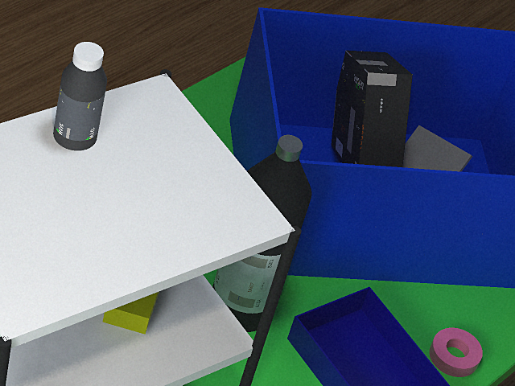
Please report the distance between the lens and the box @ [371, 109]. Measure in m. 2.12
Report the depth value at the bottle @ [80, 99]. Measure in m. 1.61
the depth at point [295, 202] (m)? 1.92
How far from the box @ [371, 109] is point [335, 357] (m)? 0.34
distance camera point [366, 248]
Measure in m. 2.14
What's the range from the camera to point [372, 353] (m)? 2.09
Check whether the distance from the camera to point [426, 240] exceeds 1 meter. Yes.
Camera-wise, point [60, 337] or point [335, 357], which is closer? point [60, 337]
